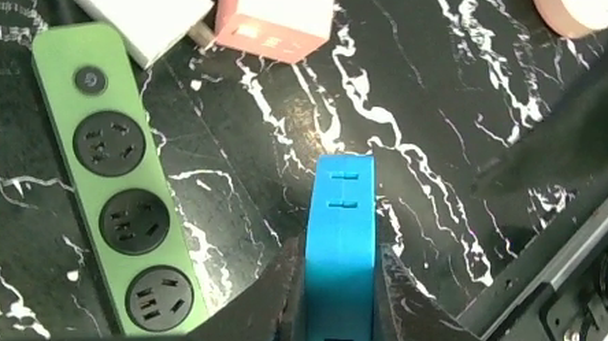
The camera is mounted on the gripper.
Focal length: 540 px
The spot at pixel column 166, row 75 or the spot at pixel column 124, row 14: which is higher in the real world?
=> the spot at pixel column 124, row 14
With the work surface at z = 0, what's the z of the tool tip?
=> roughly 21.2 cm
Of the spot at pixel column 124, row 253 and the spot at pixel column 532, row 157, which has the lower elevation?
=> the spot at pixel column 124, row 253
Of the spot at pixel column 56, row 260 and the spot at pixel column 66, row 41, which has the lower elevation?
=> the spot at pixel column 56, row 260
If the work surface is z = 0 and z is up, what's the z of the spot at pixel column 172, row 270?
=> roughly 3.1 cm
